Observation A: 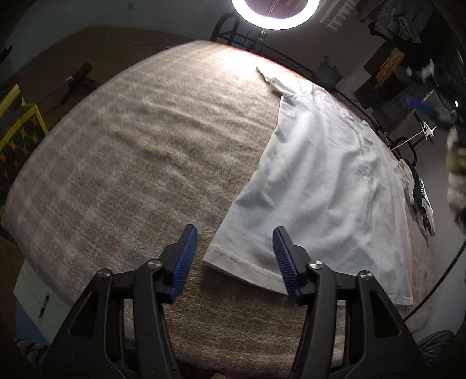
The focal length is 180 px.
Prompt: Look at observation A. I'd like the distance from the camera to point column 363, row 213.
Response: Approximately 20.9 centimeters.

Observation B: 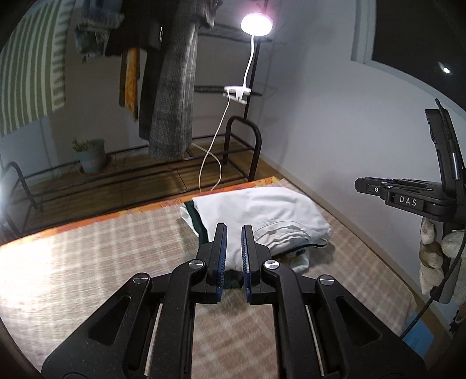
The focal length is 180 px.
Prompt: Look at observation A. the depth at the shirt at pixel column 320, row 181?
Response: 20.8 centimeters from the camera.

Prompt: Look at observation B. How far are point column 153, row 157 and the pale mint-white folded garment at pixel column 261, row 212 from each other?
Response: Around 45.1 centimeters.

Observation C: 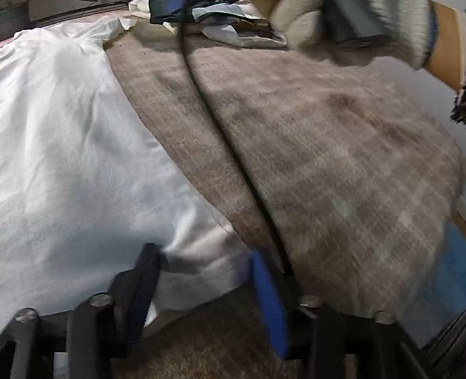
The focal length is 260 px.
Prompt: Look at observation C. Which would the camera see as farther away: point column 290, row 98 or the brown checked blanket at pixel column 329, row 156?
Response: Point column 290, row 98.

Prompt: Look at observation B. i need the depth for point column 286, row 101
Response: 110.8 centimeters, roughly.

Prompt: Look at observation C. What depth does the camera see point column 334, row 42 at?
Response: Somewhere near 14.4 centimeters.

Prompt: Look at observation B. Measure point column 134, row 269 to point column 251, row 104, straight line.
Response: About 144.9 centimeters, straight-line.

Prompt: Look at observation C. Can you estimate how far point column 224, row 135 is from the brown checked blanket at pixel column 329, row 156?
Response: About 8.8 centimeters apart.

